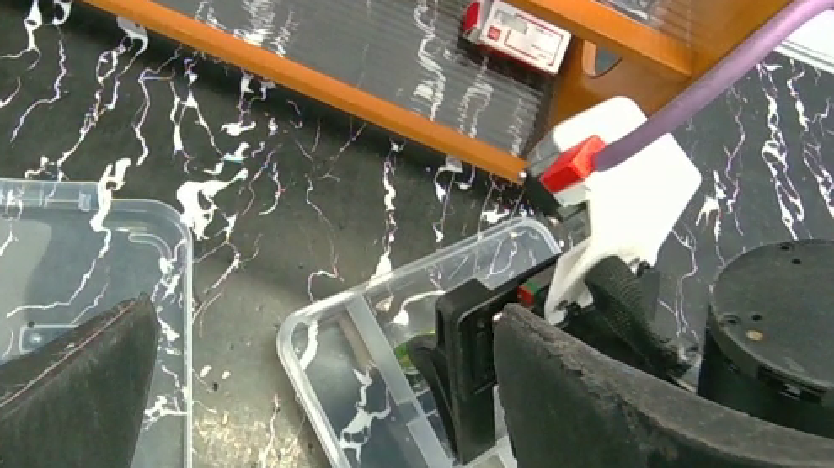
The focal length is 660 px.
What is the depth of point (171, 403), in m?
0.36
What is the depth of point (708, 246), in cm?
51.2
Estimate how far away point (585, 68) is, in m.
0.49
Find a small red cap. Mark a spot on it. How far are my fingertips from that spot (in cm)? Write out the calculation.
Where the fingertips would meet: at (321, 320), depth ≈ 14.9 cm
Small red cap: at (575, 165), depth ≈ 22.4 cm
Forward = object depth - fingertip depth = 22.4 - 14.9 = 7.5 cm
Right of the fingertips ≈ 8.5 cm
Down from the fingertips ≈ -4.3 cm
Total distance = √(forward² + right² + down²) = √(7.5² + 8.5² + (-4.3)²) = 12.1 cm
